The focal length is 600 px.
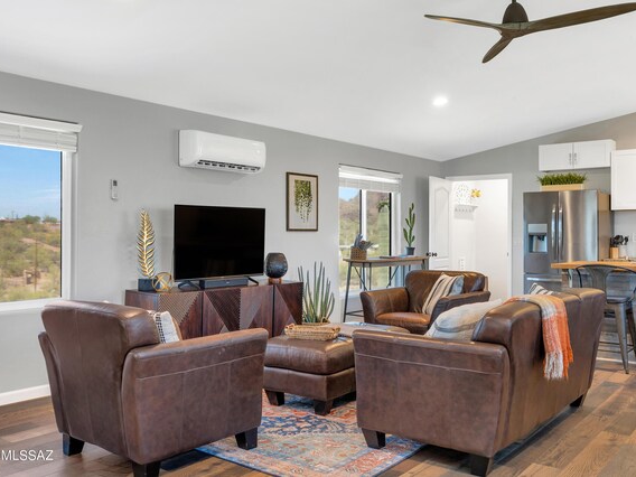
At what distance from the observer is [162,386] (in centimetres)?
275

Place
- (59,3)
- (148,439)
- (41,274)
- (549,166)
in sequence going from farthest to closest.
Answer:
(549,166) → (41,274) → (59,3) → (148,439)

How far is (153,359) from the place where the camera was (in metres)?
2.70

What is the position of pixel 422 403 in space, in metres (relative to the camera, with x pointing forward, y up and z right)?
(3.06, -0.84, 0.53)

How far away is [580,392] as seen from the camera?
400 centimetres

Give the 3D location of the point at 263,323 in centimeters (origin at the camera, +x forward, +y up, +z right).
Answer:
(539, -76, -49)

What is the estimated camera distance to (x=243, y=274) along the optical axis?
5.54 m

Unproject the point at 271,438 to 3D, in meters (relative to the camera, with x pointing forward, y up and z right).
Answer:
(3.44, -1.15, -0.27)

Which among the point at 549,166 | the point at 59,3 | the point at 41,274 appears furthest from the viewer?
the point at 549,166

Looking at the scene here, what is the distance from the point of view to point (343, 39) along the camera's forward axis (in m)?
4.37

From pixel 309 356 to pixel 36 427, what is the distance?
1741mm

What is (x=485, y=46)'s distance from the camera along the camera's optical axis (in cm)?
484

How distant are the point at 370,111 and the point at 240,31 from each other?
2.40m

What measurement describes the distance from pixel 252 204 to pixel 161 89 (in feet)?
5.06

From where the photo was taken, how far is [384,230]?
8013 mm

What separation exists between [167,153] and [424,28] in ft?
7.80

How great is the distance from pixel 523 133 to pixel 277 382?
537 centimetres

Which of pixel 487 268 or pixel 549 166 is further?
pixel 487 268

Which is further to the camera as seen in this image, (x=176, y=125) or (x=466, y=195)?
(x=466, y=195)

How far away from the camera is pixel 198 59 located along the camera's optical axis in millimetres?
4421

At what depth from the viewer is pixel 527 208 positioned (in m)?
7.38

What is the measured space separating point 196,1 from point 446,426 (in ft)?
9.09

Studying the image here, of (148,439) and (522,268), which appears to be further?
(522,268)
